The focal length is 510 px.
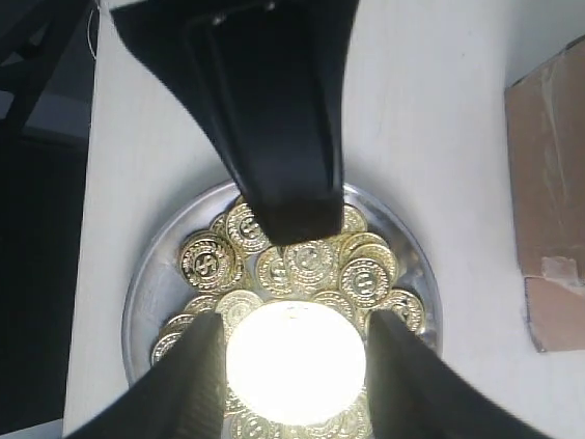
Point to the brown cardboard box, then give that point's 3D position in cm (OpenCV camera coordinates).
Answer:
(572,167), at (15.5, -2.9, 28.7)

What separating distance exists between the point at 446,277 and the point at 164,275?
0.620 ft

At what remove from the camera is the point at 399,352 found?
9.6 cm

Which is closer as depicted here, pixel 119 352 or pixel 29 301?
pixel 119 352

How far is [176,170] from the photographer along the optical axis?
341mm

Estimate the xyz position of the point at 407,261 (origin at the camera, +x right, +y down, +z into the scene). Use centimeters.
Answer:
(7.6, 2.8, 34.2)

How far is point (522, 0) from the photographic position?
14.34 inches

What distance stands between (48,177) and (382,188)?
0.388 meters

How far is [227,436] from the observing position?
333mm

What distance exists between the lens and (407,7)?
14.08 inches

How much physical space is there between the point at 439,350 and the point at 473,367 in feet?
0.102

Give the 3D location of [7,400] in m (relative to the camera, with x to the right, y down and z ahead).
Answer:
(-0.279, 0.177, 0.509)

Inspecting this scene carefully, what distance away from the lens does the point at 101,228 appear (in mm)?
335

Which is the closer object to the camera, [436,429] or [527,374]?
[436,429]

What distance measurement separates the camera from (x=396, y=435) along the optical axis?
9.4 centimetres

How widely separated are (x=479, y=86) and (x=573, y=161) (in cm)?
9.8

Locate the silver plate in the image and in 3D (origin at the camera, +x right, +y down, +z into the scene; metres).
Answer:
(141, 302), at (-0.096, 0.053, 0.326)

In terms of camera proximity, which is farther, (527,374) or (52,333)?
(52,333)

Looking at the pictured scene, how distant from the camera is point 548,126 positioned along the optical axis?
0.308 meters
